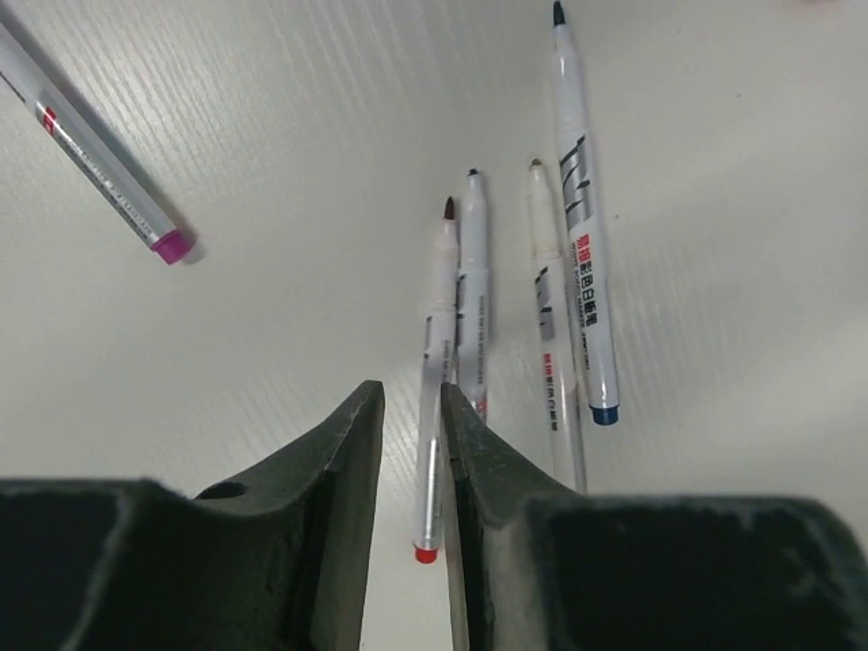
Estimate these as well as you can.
Is the red-ended pen at x=437, y=353 more than 0.86 centimetres off-axis relative to the gripper? Format: JSON
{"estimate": true}

Is the red-ended pen at x=437, y=353 to the right of the magenta-ended pen at x=102, y=155 or to the left of it, in the image? Format: JSON
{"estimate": "right"}

To put the magenta-ended pen at x=102, y=155 where the pale-tipped pen at x=549, y=319 is, should it go right or left in the photo? Format: JSON
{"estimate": "right"}

Which way, up or down in the image, would the magenta-ended pen at x=102, y=155 have to slide to end up at the pale-tipped pen at x=549, y=319? Format: JSON
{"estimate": "down"}

Is the gripper's fingertip position short of the pale-tipped pen at x=549, y=319 after moving 5 centimetres forward? Format: JSON
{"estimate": false}

